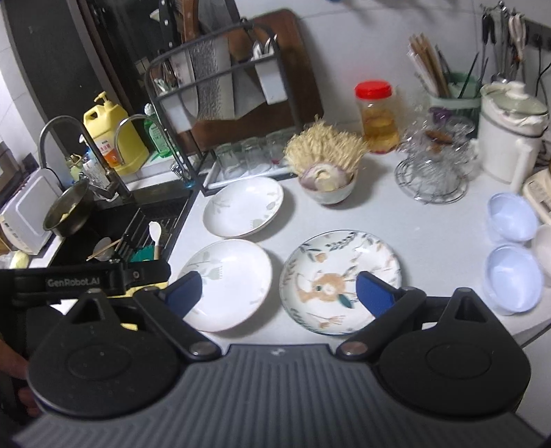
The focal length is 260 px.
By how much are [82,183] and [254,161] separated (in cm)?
80.2

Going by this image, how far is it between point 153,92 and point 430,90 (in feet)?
2.090

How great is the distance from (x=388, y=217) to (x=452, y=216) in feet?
0.429

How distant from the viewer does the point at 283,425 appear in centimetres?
3.5

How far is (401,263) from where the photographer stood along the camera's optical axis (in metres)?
0.381

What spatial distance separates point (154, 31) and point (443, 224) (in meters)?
0.980

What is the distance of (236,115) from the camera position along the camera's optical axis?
529mm

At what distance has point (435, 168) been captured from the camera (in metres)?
0.390

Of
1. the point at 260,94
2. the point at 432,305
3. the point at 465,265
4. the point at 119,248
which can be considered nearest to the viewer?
the point at 432,305

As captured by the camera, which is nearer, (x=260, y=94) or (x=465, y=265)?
(x=465, y=265)

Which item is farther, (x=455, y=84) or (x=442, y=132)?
(x=455, y=84)

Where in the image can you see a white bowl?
(545, 248)

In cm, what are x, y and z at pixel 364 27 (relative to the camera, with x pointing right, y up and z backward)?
(21.3, 46.7, -45.2)

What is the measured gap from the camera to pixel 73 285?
12.0cm

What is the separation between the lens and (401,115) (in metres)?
0.533

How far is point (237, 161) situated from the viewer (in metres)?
0.670

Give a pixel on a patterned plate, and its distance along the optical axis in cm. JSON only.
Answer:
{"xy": [339, 281], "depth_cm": 38.8}

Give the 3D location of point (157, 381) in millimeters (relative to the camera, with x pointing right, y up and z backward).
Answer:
(-25, -34, -42)

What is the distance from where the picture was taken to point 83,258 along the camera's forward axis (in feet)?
2.925
